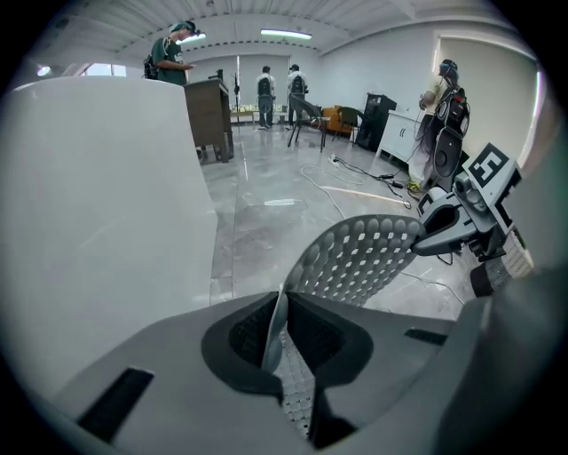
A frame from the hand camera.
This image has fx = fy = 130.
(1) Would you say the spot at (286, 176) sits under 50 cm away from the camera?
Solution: no
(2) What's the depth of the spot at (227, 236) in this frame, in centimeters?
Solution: 58.2
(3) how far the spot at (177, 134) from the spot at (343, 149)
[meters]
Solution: 2.151
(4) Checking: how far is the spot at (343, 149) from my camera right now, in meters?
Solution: 1.787
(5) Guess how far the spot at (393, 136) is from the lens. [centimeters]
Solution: 143.5
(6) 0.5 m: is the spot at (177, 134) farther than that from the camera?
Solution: no
